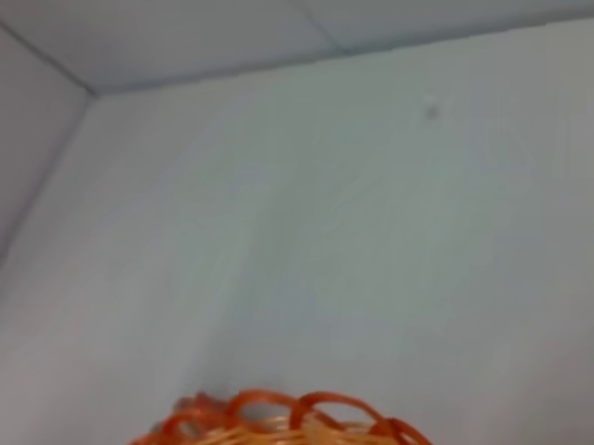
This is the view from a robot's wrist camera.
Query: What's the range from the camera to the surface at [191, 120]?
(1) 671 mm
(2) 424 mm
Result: (1) 671 mm
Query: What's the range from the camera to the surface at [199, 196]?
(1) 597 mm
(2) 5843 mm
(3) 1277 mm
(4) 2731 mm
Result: (1) 597 mm
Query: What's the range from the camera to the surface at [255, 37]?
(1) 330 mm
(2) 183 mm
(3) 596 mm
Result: (3) 596 mm
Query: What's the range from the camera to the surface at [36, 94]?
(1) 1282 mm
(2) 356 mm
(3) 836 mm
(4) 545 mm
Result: (3) 836 mm
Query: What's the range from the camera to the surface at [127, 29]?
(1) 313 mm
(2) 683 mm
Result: (2) 683 mm
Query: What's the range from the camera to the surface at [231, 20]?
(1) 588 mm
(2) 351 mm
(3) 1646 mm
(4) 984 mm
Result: (1) 588 mm
